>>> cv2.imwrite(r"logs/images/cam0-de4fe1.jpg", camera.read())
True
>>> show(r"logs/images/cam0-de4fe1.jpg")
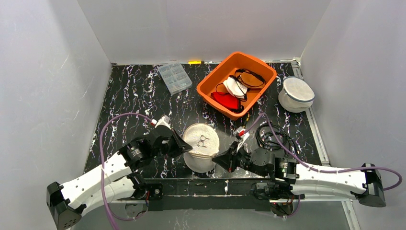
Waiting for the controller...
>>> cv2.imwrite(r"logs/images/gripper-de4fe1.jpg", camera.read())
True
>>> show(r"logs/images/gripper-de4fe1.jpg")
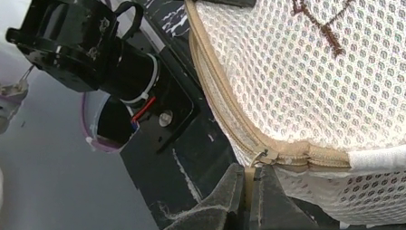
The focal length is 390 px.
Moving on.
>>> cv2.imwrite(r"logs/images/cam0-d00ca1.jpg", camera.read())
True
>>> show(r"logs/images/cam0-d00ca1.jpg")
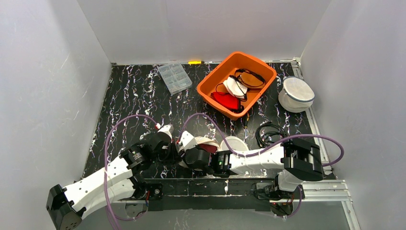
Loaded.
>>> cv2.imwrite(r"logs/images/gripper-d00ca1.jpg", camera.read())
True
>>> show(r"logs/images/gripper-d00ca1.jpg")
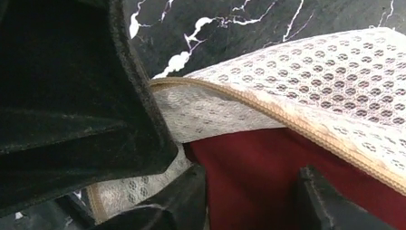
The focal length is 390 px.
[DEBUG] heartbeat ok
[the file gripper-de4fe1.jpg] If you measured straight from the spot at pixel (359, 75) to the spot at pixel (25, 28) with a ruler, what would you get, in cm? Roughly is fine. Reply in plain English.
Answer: approx 33 cm
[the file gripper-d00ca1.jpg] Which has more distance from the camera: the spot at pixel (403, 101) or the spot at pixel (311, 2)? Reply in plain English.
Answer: That's the spot at pixel (311, 2).
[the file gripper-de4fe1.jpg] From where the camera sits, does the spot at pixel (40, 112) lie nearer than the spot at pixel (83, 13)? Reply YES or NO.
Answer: NO
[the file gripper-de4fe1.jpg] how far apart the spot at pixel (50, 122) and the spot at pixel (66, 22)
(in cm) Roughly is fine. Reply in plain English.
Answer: I get 28 cm.
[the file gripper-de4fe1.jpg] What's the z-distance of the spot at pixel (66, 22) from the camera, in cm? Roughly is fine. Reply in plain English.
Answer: Around 39 cm.
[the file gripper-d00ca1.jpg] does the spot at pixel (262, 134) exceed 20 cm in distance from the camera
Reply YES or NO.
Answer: NO
